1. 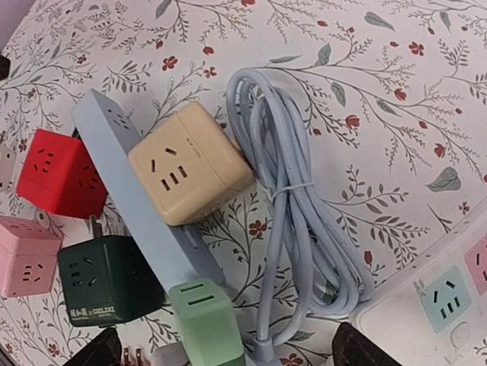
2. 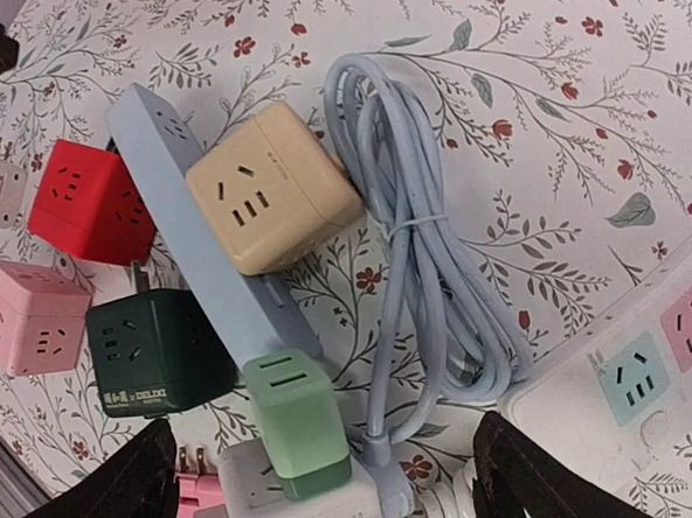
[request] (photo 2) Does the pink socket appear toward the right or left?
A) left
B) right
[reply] A)
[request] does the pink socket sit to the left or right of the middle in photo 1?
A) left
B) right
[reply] A)
